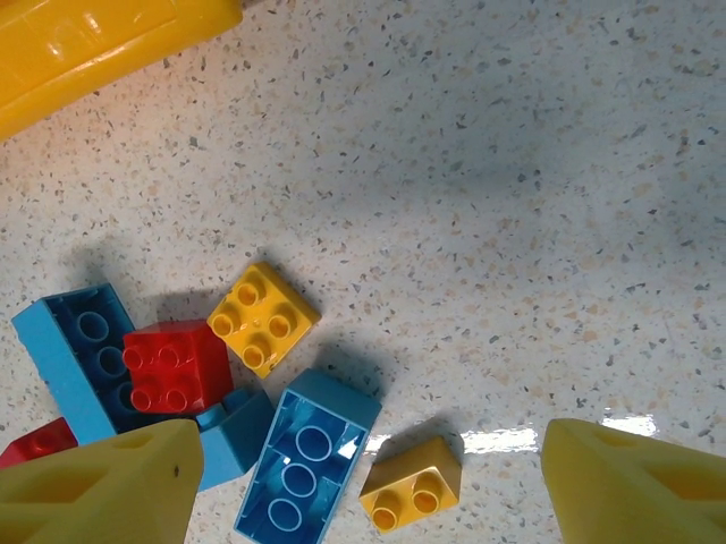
1. Say the depth of point x=413, y=445.
6.5 inches
2. Compute the depth difference, point x=281, y=17 minus point x=634, y=173.
0.8 inches
3. How far away from the viewer does the small orange-yellow brick at x=410, y=486 sit?
5.8 inches
4. How far is the long blue brick at x=301, y=464 located from point x=482, y=460?
2.5 inches
5. Tell me how far into the scene the long blue brick at x=301, y=464 sits, measured from the camera.
6.0 inches
6. Work out how far point x=19, y=247 is from the camera's viewpoint.
7.9 inches
7. For the log: distance between the small orange-yellow brick at x=410, y=486 and point x=281, y=17?
6.5 inches
